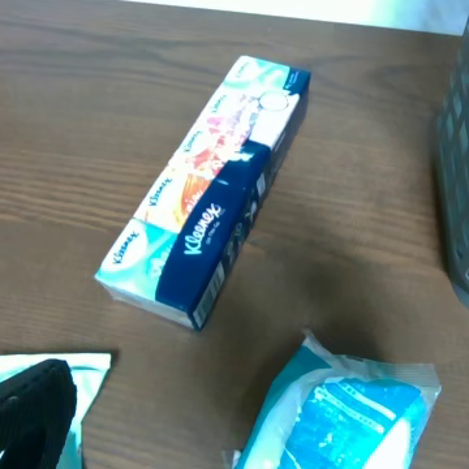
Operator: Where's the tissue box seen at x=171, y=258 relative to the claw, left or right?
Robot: Left
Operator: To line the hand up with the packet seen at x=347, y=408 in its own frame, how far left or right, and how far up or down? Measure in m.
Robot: 0.043m to the right, 0.122m down
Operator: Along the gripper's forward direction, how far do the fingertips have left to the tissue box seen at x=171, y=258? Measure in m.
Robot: 0.190m
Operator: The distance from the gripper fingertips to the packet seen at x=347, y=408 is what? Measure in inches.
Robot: 6.5in
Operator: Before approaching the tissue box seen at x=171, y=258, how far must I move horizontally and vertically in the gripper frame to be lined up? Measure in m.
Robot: 0.072m to the left, 0.074m down
